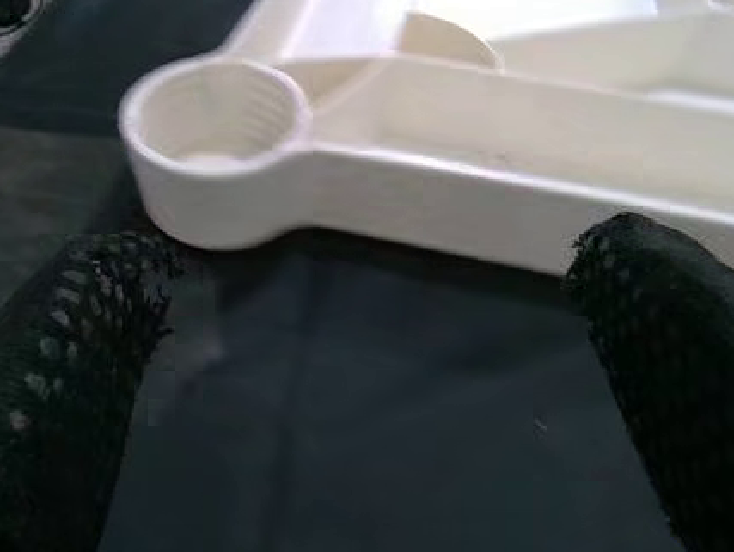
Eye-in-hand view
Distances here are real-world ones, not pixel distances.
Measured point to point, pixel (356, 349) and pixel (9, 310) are 107 mm apart.
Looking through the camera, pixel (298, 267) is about 188 mm away.
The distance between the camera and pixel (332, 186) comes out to 171 mm.
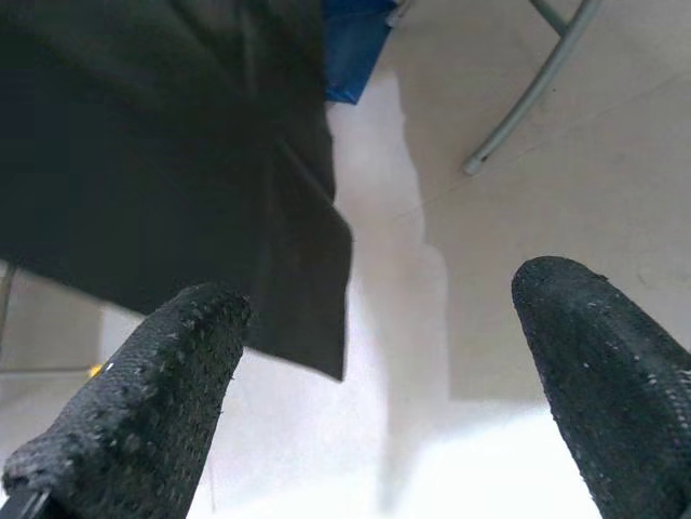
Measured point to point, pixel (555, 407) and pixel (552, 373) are 6 mm apart.
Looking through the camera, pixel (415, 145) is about 803 mm away.
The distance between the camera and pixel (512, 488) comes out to 549 mm.
